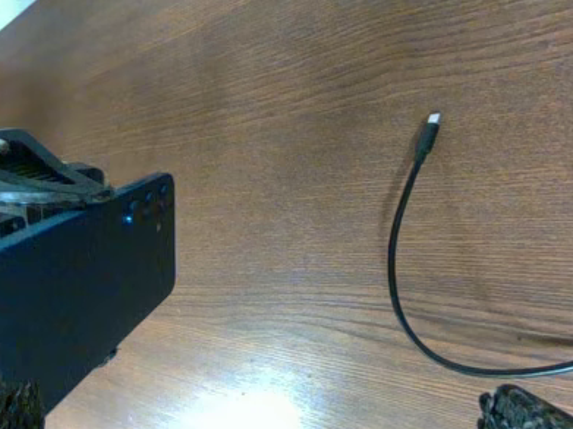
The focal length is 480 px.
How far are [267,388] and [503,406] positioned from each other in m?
0.319

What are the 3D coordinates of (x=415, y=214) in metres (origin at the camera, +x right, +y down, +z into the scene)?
(0.082, 0.000, 0.307)

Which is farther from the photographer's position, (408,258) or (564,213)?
(408,258)

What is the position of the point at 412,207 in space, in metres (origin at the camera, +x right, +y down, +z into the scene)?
(0.081, -0.004, 0.309)

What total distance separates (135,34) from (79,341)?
41.5 centimetres

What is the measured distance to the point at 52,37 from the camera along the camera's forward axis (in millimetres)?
655

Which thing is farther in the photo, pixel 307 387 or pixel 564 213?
pixel 307 387

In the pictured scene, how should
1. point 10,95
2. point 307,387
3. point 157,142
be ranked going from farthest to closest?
point 10,95 → point 157,142 → point 307,387

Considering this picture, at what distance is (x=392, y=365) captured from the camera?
31.6 cm

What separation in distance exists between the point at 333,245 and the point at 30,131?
0.568 m

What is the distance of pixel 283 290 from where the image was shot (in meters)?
0.376

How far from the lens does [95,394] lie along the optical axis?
567mm

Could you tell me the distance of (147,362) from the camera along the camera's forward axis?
498 mm

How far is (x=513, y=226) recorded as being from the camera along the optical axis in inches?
10.62

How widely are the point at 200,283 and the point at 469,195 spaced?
0.843 feet

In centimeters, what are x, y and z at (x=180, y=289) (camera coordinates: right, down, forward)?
(-10.4, 7.4, 46.2)

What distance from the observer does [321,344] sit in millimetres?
352

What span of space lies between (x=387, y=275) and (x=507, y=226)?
0.259 ft

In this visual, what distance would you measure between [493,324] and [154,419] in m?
0.366

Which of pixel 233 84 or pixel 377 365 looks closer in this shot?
pixel 377 365

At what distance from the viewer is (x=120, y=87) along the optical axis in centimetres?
53.8

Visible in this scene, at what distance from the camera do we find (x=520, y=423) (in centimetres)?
8.4

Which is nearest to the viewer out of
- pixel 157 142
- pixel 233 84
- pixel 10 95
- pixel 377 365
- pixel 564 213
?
pixel 564 213
